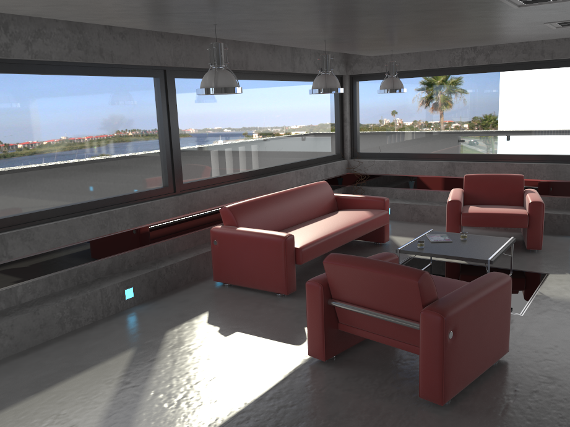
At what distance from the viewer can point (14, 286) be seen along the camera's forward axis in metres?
4.91

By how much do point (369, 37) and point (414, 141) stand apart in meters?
3.82

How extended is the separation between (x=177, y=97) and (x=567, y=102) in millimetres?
5588

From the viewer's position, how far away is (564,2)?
4.14 meters

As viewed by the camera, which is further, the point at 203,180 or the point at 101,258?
the point at 203,180

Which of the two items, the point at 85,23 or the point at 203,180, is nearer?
the point at 85,23

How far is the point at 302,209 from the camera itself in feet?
23.6

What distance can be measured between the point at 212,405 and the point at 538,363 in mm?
2420

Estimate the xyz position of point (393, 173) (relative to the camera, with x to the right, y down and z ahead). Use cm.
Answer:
(188, -70, 953)

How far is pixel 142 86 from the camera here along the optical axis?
6136mm

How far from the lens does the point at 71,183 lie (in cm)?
549

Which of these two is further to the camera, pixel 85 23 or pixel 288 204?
pixel 288 204

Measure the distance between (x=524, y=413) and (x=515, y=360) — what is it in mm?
750

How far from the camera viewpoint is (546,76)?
810cm

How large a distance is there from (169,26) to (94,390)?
2.93 meters

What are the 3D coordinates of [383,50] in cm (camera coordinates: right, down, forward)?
(134, -221, 748)

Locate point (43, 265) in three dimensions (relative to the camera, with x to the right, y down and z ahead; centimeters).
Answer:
(-226, 49, 513)

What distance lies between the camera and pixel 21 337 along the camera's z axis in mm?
4661

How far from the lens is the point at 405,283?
3.53 meters

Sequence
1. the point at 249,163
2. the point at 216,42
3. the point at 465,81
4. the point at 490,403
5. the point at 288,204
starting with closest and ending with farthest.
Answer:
the point at 490,403 → the point at 216,42 → the point at 288,204 → the point at 249,163 → the point at 465,81

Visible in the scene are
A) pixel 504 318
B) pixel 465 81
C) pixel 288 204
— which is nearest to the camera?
pixel 504 318

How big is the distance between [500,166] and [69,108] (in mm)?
6275

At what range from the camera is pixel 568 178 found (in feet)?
26.2
